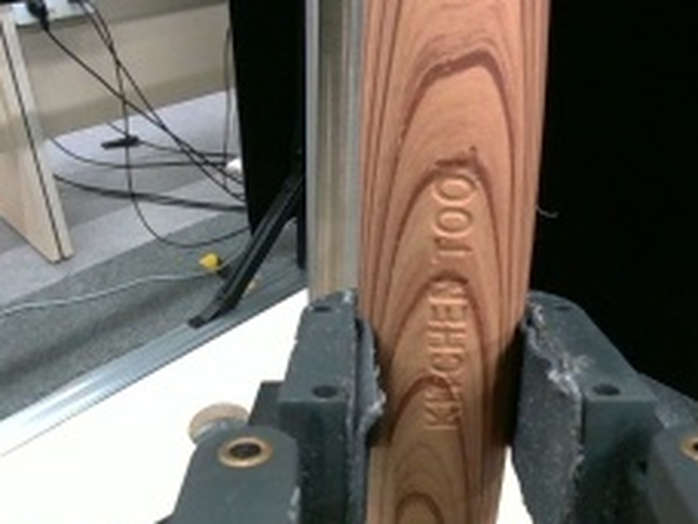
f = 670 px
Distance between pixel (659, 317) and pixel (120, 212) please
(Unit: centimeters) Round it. 144 centimeters
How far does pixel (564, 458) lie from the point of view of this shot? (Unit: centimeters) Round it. 8 centimeters
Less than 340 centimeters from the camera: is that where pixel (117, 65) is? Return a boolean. True
